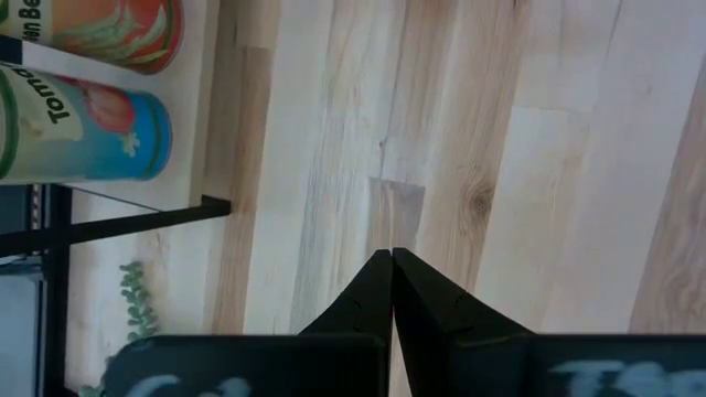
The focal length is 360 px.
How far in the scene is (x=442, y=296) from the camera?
7.3 centimetres

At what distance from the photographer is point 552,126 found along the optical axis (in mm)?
212

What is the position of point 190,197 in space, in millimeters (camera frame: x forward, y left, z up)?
(256, 119, 3)

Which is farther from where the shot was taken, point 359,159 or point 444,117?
point 359,159

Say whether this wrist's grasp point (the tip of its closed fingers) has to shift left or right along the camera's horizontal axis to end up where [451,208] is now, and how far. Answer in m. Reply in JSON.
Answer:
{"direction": "right", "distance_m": 0.053}

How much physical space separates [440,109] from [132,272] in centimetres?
31.4

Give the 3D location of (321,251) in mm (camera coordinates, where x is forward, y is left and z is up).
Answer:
(272, 26, -38)

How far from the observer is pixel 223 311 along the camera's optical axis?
308 mm

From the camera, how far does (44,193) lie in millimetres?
352

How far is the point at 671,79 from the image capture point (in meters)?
0.191

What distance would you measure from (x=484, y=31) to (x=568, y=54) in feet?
0.166

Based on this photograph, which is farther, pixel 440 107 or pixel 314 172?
pixel 314 172

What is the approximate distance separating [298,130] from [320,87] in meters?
0.036

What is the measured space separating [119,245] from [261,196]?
0.174 m

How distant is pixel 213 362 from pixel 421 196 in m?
0.216

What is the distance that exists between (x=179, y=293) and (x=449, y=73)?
29.3 cm

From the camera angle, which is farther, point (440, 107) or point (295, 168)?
point (295, 168)

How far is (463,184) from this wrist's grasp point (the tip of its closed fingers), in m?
0.140

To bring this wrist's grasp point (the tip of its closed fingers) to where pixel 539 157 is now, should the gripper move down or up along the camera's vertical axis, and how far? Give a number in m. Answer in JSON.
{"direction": "up", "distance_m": 0.047}

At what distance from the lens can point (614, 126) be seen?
20.2cm

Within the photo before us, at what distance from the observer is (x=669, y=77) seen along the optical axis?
0.628 ft

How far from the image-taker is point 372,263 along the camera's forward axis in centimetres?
9.3

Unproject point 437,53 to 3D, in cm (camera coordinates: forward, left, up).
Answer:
(23.2, -5.3, 9.7)

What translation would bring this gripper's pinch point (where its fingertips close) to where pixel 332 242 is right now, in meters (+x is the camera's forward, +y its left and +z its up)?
(0.158, 0.028, -0.011)

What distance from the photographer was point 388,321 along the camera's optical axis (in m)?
0.064
